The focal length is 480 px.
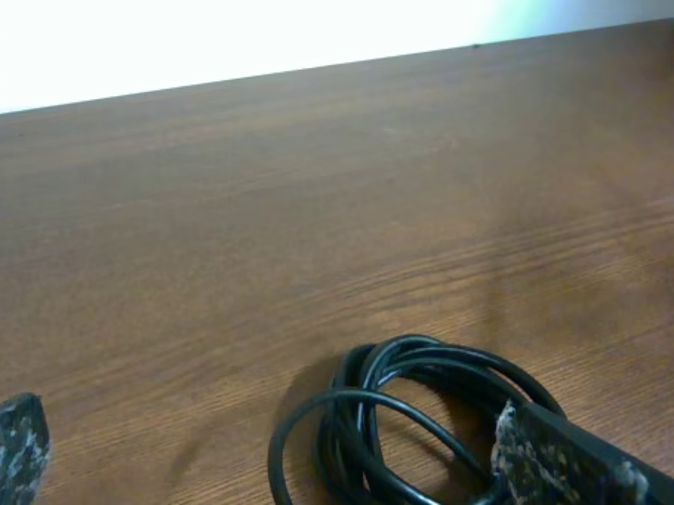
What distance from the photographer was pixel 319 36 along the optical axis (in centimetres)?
62.2

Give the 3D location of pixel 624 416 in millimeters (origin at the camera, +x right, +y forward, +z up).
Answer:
(148, 263, -85)

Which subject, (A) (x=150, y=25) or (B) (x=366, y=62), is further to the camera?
(B) (x=366, y=62)

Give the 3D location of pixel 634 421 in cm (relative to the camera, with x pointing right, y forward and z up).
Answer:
(15.2, 26.1, -8.7)

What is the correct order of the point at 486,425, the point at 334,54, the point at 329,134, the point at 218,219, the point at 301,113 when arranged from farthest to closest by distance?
1. the point at 334,54
2. the point at 301,113
3. the point at 329,134
4. the point at 218,219
5. the point at 486,425

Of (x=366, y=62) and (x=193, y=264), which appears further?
(x=366, y=62)

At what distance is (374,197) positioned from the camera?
407 millimetres

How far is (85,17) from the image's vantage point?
483 mm

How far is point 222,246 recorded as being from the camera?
346mm

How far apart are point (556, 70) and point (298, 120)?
1.267ft

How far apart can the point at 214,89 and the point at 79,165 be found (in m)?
0.209

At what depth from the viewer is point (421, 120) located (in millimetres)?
528

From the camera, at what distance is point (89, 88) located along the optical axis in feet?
1.724

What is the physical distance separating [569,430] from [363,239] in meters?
0.283

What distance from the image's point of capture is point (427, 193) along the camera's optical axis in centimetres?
41.8

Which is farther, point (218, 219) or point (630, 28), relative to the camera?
point (630, 28)

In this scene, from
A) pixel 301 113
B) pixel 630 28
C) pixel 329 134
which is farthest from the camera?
pixel 630 28

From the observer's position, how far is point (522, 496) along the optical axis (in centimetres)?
9.5

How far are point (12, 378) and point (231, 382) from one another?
0.122 meters

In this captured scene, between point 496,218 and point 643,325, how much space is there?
4.88 inches

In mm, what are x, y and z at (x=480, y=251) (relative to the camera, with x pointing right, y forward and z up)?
(103, 361, 1)

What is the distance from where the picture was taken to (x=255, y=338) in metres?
0.283

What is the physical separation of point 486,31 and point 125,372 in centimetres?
71.6
